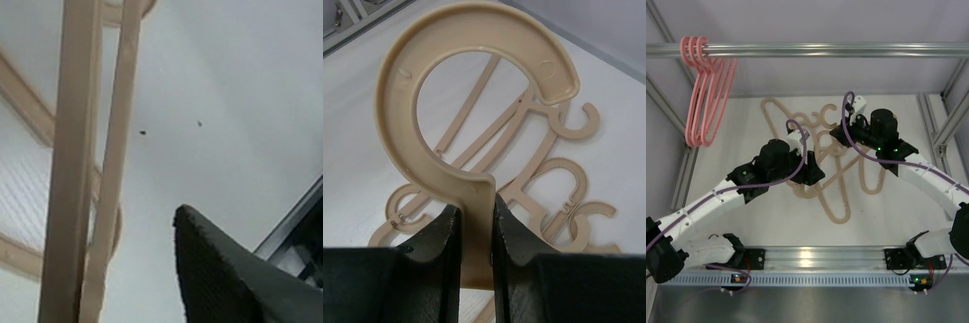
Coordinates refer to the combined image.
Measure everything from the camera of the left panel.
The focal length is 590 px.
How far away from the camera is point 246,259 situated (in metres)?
0.110

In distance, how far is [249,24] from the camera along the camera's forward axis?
18.63 inches

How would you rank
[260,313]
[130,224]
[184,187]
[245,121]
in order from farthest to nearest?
[245,121] → [184,187] → [130,224] → [260,313]

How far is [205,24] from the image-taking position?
0.447 meters

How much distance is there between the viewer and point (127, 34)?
0.395m

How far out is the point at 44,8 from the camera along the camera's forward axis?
368 mm

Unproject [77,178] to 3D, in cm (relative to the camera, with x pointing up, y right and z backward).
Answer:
(-0.3, -1.6, -11.4)

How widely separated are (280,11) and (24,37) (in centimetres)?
22.8

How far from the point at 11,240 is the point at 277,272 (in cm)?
26.4

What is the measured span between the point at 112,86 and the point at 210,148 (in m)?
0.091

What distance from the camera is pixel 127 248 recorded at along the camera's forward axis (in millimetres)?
394

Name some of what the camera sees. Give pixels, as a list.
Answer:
- thin beige hanger bar (82,83)

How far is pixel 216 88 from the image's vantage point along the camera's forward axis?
44.9 centimetres

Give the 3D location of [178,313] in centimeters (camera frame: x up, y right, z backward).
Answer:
(-10.4, 1.1, -41.6)

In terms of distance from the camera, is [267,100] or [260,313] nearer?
[260,313]

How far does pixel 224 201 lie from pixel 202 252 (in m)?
0.329

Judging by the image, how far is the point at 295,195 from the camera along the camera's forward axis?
0.490 metres

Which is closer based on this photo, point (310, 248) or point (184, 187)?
point (184, 187)
